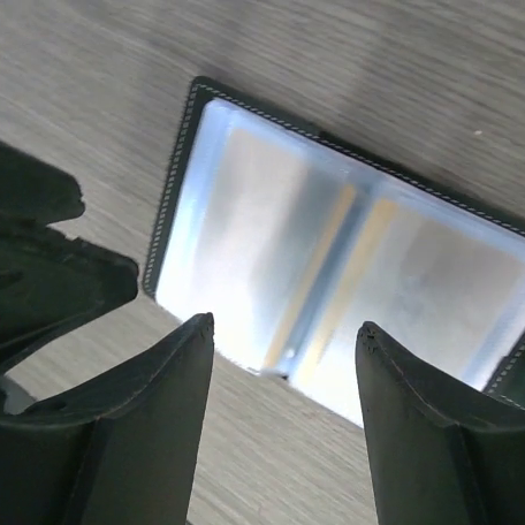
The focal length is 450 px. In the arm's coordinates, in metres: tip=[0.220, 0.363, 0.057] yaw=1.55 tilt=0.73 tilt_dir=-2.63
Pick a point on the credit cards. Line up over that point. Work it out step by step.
Credit cards: pixel (256, 230)
Going straight down, the gripper lands at: (317, 302)
Error right in the image: about -0.026 m
Error up in the image: about 0.026 m
Image right, in the arm's axes = (cos(yaw), sin(yaw)) = (cos(1.55), sin(1.55)) = (0.021, 1.000)
Image up, in the arm's axes = (-sin(yaw), cos(yaw)) = (-1.000, 0.021)
Move = error right * image right + error up * image up = -0.026 * (0.021, 1.000) + 0.026 * (-1.000, 0.021) = (-0.027, -0.025) m
Goal = tip + move = (0.220, 0.363) + (-0.027, -0.025) = (0.193, 0.338) m
Distance to move = sqrt((-0.027)^2 + (-0.025)^2) = 0.037 m
Lined up already (within 0.02 m)? 0.037 >= 0.02, so no
